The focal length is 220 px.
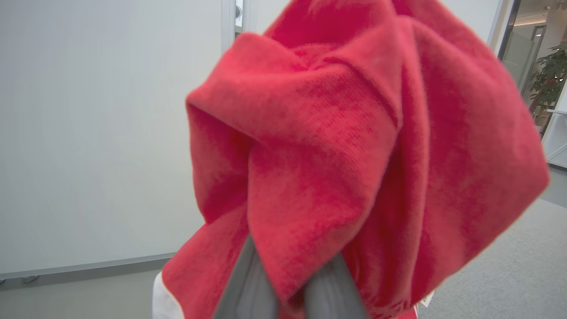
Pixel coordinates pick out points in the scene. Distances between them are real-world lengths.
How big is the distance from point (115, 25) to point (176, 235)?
0.557 metres

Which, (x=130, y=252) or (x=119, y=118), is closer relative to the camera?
(x=119, y=118)

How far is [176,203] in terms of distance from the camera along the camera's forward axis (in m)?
0.615

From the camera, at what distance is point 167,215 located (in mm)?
619

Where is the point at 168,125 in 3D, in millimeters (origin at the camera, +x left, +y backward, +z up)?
(291, -540, 83)

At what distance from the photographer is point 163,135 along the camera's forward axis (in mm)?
544

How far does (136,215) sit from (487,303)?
2.438 feet

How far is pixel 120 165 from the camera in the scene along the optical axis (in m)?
0.533

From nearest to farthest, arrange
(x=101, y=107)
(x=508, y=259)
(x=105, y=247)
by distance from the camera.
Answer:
(x=508, y=259) → (x=101, y=107) → (x=105, y=247)

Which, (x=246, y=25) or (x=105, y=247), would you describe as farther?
(x=105, y=247)

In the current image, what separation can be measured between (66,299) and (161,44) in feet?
2.270

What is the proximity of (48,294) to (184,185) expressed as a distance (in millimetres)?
458

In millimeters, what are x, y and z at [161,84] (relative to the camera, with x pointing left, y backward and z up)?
(288, -504, 174)

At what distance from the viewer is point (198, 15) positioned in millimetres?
478

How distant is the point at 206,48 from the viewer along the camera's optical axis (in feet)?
1.665

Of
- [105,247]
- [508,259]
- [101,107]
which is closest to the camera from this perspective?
[508,259]

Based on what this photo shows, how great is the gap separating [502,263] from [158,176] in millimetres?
734

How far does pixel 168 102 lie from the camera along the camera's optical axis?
522mm

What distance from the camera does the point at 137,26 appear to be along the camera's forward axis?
1.471 ft

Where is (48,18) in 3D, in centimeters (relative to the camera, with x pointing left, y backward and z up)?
(46.7, -39.2, 27.8)

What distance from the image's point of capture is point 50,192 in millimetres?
497

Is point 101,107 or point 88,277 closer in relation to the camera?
point 101,107

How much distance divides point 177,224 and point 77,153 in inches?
12.11
